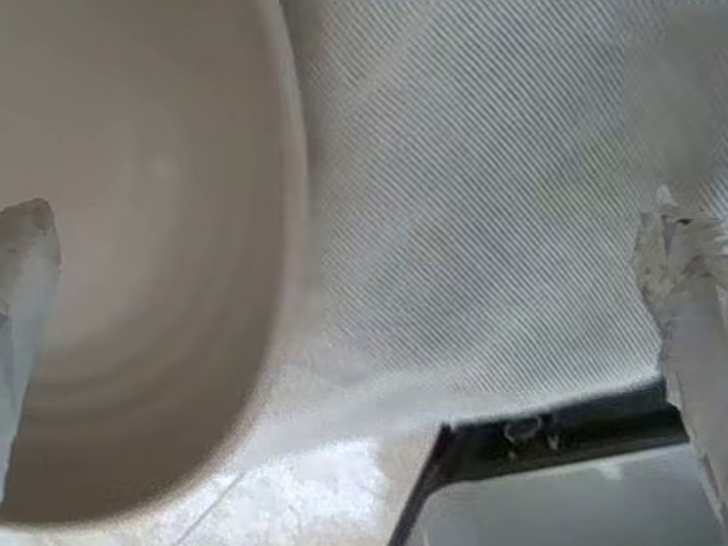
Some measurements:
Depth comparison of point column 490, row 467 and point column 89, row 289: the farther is point column 490, row 467.
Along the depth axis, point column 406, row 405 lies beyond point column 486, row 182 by 31 mm.
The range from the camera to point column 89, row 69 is 135 mm.
